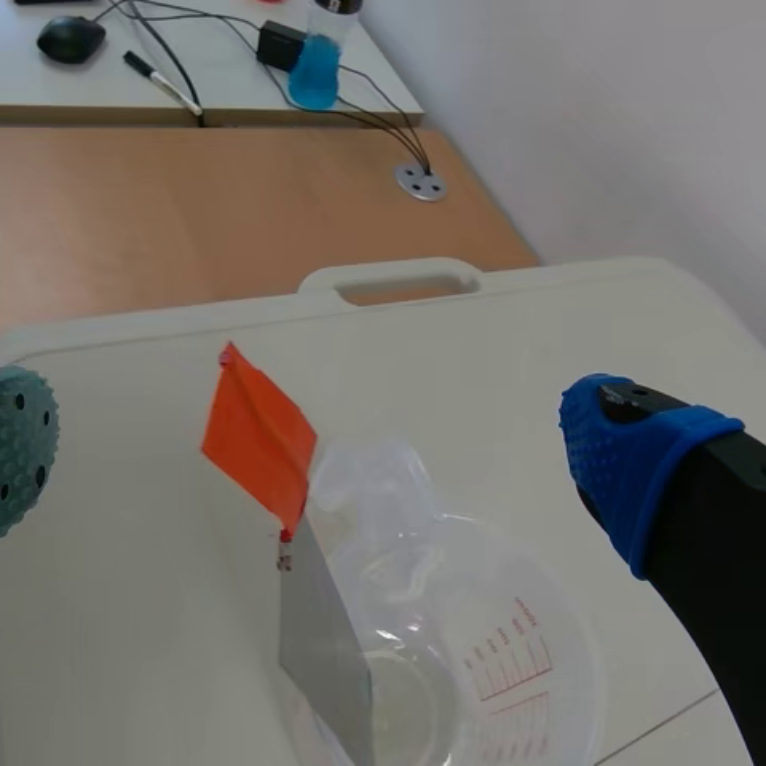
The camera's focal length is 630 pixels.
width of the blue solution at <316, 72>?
6.1 centimetres
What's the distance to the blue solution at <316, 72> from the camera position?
83.4 centimetres
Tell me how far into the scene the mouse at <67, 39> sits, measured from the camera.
74.5 centimetres
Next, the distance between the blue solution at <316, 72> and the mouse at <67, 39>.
30.7 centimetres
